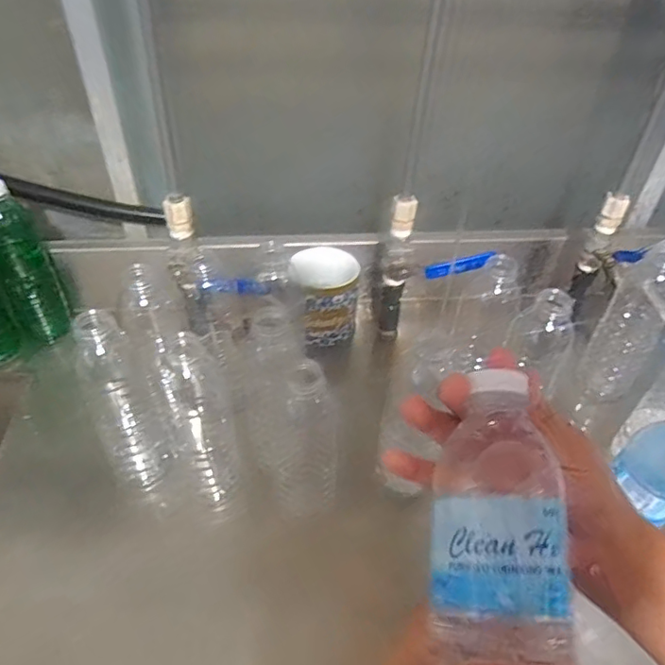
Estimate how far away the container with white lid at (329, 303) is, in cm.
71.1
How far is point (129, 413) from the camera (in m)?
0.494
